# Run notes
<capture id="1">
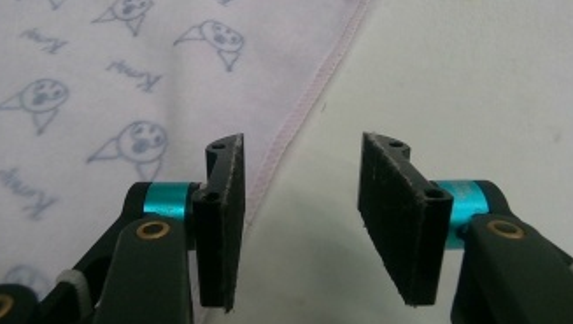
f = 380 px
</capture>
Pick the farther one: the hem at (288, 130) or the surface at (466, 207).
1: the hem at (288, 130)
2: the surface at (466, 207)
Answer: 1
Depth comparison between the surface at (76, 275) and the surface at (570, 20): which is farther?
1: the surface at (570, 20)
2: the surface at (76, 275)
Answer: 1
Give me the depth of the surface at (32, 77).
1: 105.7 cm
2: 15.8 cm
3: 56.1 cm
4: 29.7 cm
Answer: 2
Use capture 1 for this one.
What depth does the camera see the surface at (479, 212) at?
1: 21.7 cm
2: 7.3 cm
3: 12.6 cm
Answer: 2
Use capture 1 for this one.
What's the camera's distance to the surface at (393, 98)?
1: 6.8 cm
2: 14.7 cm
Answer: 2
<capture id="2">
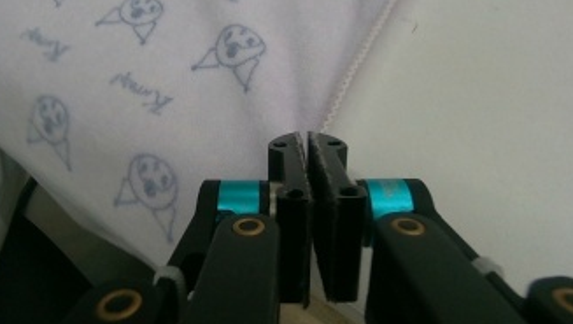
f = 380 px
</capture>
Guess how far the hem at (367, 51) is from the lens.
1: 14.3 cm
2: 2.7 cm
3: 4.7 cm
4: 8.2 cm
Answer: 1
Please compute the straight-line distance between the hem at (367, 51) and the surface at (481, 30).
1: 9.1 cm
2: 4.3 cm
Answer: 2
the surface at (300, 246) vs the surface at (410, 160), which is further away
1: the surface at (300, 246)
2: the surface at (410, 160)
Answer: 2
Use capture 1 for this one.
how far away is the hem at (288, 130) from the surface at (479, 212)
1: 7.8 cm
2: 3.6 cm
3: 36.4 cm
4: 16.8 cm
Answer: 1
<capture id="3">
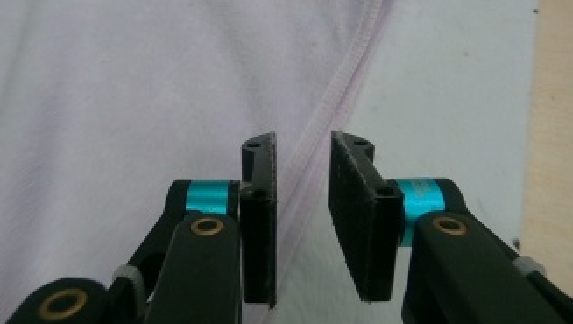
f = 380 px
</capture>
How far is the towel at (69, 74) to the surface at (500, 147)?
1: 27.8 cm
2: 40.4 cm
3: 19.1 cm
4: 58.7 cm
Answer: 3
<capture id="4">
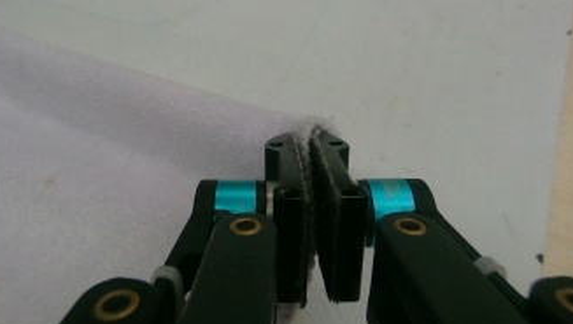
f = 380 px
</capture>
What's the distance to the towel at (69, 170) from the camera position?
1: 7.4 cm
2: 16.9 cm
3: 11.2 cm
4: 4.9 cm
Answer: 2
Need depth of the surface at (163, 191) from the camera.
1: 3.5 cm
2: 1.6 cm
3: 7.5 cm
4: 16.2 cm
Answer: 4
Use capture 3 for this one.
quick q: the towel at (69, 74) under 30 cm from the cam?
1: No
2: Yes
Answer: 2
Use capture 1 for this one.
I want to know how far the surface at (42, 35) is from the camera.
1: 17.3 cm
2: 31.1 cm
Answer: 1
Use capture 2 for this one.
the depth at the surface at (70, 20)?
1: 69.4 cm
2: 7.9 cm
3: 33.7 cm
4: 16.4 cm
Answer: 4
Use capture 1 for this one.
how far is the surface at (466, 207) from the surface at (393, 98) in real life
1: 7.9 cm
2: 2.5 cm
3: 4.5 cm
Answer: 1
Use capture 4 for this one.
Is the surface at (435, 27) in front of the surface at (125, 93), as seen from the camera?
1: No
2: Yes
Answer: 1
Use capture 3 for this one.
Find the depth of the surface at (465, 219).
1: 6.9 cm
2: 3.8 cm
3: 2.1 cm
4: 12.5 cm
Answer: 1
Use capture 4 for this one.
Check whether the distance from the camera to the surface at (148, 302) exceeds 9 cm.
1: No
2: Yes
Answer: 1
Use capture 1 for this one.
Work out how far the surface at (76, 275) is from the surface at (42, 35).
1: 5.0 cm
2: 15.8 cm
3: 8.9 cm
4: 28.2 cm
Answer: 2
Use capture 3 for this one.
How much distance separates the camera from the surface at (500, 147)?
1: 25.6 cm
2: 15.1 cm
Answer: 2
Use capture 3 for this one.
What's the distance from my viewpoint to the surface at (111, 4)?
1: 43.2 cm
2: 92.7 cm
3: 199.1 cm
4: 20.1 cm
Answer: 4
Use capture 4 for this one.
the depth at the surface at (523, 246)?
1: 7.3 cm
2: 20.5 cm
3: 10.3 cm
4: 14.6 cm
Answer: 4
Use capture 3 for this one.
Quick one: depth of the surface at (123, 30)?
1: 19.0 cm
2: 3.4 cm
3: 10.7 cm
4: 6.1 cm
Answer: 1
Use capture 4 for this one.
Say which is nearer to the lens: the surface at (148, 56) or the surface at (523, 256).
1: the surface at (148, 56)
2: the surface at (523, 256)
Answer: 2
